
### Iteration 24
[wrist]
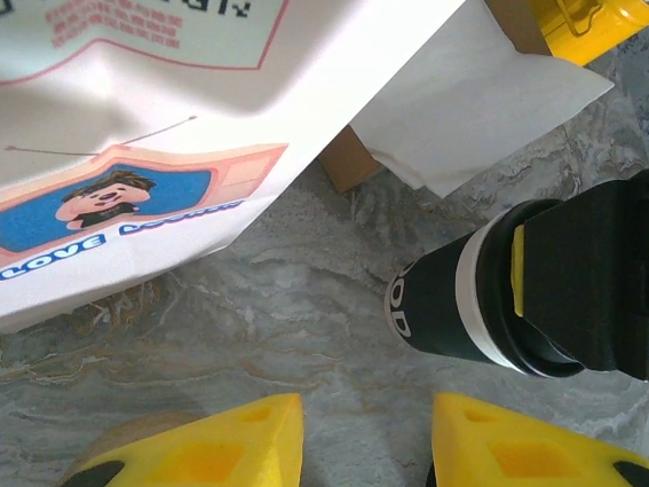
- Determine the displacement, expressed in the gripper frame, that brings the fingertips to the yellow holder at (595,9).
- It needs 0.184 metres to the right, 0.092 metres up and 0.339 metres forward.
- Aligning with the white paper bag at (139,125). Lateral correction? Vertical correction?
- The offset is 0.043 metres to the left and 0.057 metres up.

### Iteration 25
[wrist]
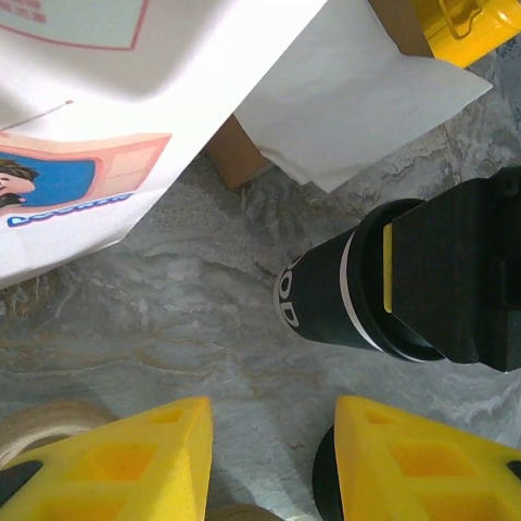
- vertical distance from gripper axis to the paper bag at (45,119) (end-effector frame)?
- Move 0.061 metres up.
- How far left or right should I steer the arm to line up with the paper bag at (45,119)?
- Roughly 0.045 metres to the left.

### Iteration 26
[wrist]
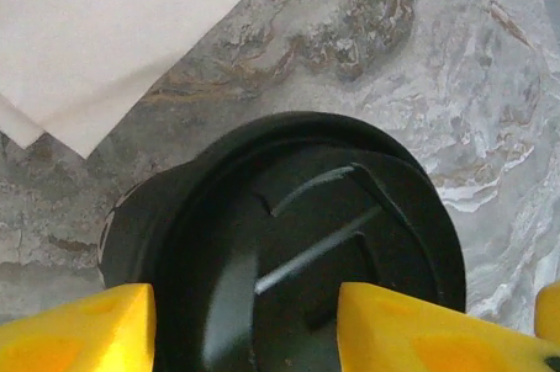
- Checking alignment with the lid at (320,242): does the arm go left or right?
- right
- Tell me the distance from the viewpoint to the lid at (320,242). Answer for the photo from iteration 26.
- It's 0.104 metres away.
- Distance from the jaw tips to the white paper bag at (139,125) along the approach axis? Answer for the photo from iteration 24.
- The white paper bag at (139,125): 0.015 metres.
